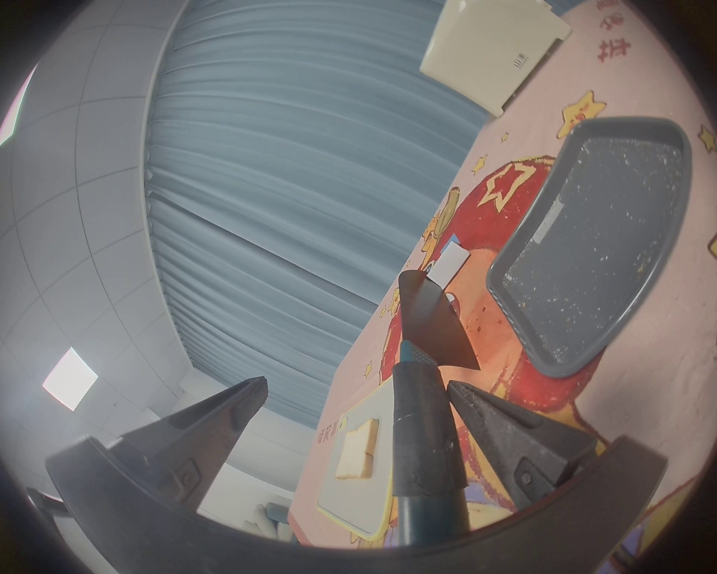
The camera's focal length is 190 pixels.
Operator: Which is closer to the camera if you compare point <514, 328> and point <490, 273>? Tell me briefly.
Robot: Point <514, 328>, by the look of it.
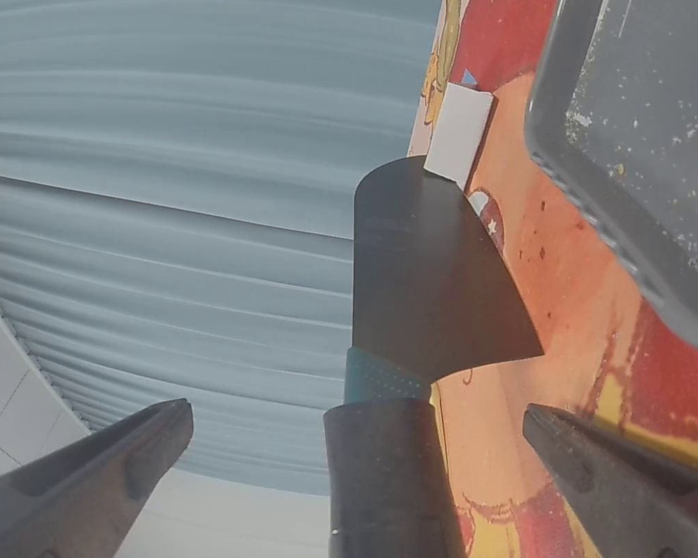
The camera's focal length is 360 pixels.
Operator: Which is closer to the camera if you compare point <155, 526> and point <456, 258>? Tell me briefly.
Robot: Point <456, 258>, by the look of it.
